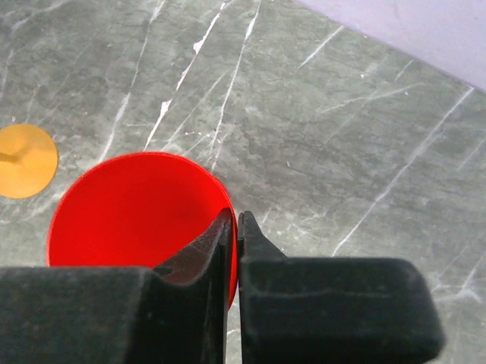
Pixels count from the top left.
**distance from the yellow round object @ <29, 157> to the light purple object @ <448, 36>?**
Looks like 41.5 cm.

